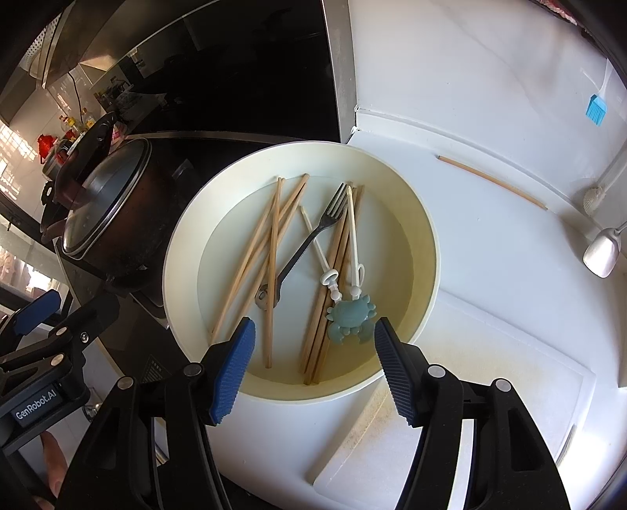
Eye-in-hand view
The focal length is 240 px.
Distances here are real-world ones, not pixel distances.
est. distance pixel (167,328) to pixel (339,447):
27.6 cm
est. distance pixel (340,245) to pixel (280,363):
14.2 cm
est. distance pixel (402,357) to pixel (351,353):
15.4 cm
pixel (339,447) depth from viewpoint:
20.6 cm
